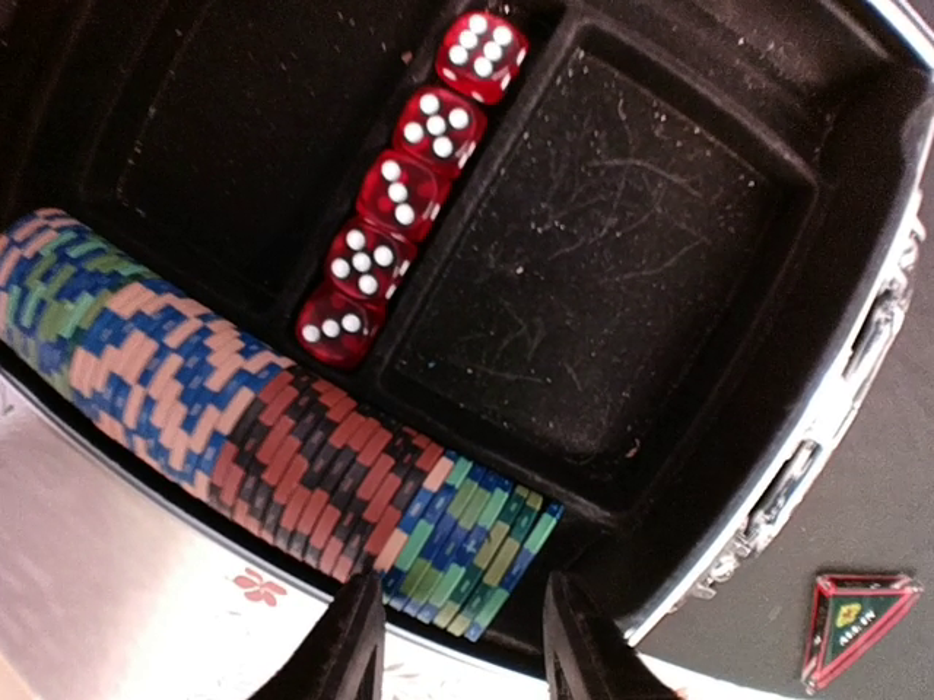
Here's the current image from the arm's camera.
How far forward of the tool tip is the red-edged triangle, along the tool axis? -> 16 mm
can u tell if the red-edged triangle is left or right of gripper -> Right
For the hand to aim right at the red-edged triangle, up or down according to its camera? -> Down
